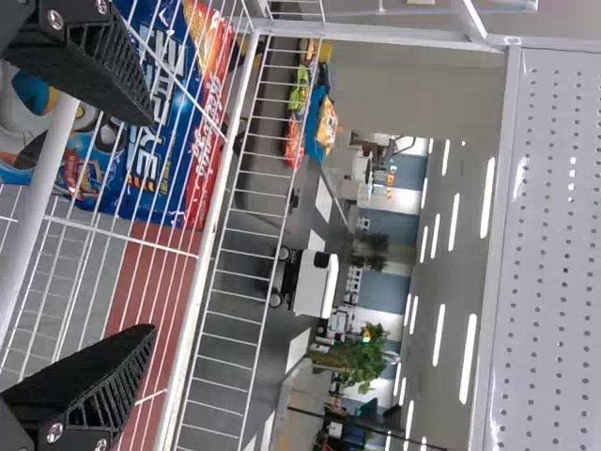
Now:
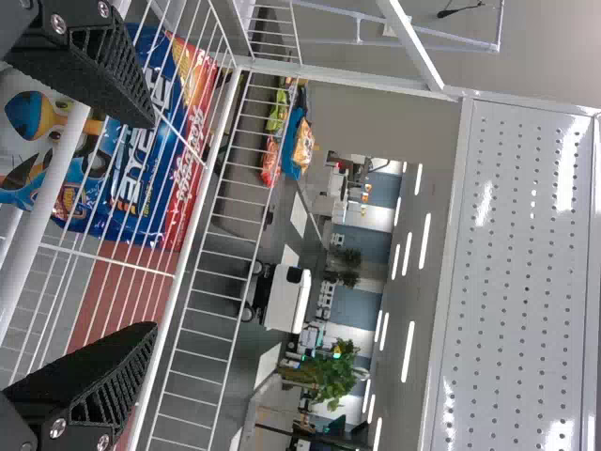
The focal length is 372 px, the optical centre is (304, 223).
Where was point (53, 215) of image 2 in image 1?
[68, 194]
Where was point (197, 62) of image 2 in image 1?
[212, 24]
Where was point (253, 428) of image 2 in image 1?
[285, 411]
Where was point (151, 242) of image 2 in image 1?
[171, 221]
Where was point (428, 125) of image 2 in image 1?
[458, 97]
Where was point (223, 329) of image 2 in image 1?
[253, 312]
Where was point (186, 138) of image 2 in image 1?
[203, 106]
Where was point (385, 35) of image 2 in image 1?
[410, 3]
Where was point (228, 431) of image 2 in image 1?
[262, 414]
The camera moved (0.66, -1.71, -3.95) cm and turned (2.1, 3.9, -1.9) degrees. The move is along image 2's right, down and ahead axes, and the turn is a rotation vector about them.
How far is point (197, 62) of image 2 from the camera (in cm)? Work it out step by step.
Same point in image 1: (212, 24)
Lens distortion: small
With the camera's turn undone = (212, 24) rotated by (-2.1, -3.9, 1.9) degrees = (193, 34)
Disparity in y = 34 - 62 = -28 px
Pixels from centre = 34 - 223 = -189 px
Depth = (focal length · move down - pixels from centre · move ahead) / disparity = (372 · (-1.71) - (-189) · (-3.95)) / (-28) = (-636.12 - 746.55) / (-28) = -1382.67 / (-28) = 49.4 cm
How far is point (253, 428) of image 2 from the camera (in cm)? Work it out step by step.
Same point in image 1: (285, 411)
Lens distortion: small
With the camera's turn undone = (285, 411) rotated by (-2.1, -3.9, 1.9) degrees = (252, 429)
Disparity in x = 252 - 253 = -1 px, too small to triangulate
Depth ≈ 550.2 cm
